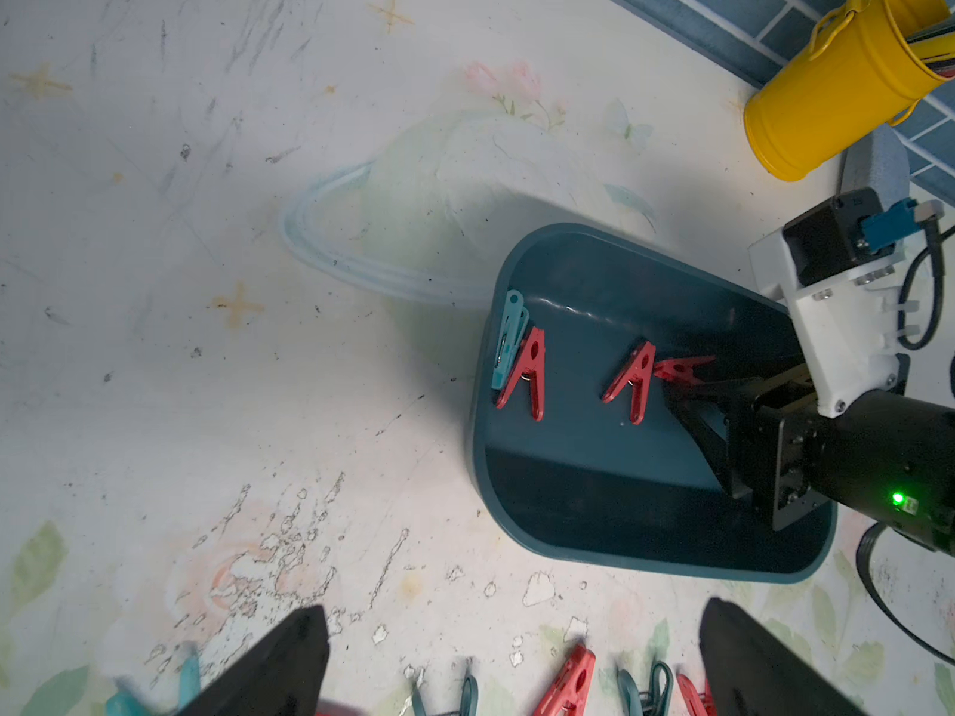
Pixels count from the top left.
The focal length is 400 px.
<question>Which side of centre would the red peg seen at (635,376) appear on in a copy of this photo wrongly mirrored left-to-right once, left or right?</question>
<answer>left</answer>
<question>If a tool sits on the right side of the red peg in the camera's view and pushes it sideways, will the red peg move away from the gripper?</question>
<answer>no</answer>
